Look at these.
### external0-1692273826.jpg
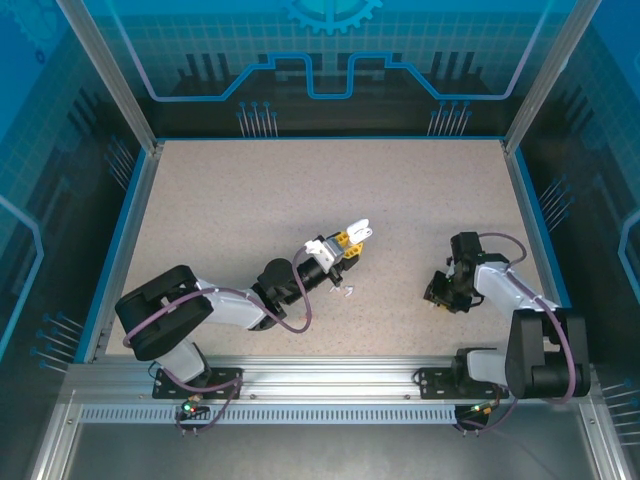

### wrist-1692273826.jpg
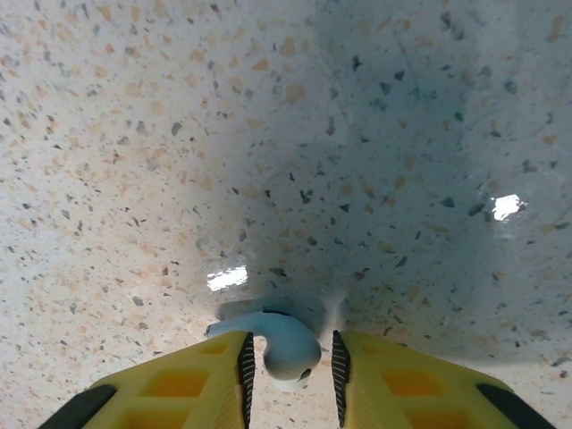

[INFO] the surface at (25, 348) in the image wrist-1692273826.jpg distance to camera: 5 in
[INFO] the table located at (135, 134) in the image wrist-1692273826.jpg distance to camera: 3 in
